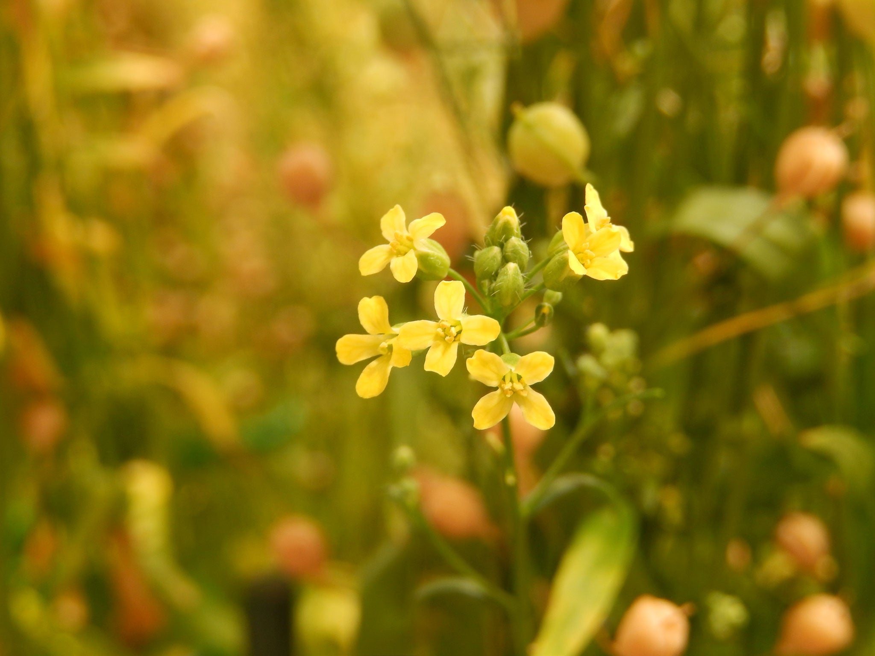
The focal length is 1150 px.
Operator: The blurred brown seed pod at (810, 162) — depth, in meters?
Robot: roughly 0.12m
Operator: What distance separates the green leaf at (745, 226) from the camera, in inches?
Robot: roughly 5in
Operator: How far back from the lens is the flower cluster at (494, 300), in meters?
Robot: roughly 0.10m
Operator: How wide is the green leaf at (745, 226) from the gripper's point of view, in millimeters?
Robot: roughly 8mm
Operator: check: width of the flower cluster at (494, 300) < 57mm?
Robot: yes
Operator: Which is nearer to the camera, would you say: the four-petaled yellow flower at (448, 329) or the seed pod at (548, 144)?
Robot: the four-petaled yellow flower
